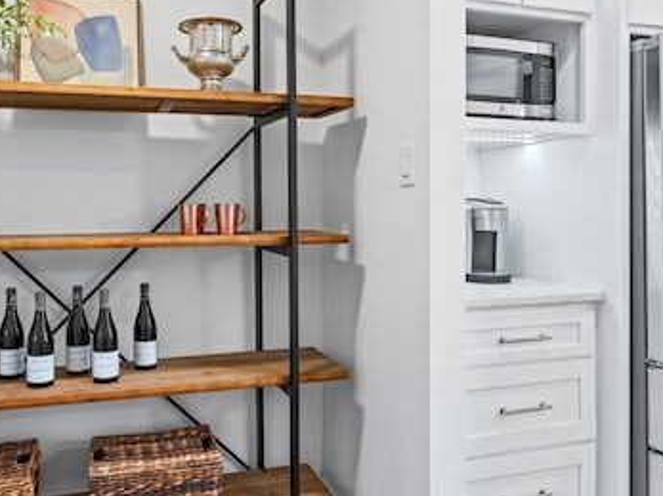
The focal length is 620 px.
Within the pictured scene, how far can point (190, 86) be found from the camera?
2.31 metres

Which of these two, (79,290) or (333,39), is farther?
(333,39)

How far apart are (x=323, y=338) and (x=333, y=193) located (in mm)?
609

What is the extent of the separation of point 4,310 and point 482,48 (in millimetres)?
1944

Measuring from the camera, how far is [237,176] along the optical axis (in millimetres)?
2421

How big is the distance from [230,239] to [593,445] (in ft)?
4.88

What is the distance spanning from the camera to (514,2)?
219 cm

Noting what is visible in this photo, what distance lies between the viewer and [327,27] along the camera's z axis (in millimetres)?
2464

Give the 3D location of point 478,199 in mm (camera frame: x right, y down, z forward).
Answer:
(610, -215, 2726)

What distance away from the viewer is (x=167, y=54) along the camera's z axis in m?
2.27

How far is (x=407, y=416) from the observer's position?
1972 mm

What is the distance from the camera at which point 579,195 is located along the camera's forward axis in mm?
2418

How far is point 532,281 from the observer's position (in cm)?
259

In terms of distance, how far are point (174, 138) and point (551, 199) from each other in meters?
1.49

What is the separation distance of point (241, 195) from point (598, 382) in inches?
57.5

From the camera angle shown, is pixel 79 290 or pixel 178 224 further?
pixel 178 224

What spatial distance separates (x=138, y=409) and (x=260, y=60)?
144cm

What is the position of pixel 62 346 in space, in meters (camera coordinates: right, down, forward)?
(-1.00, 0.36, 2.21)

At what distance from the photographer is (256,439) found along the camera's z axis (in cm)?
250

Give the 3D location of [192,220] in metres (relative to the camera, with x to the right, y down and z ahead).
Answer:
(-0.47, -0.09, 2.01)
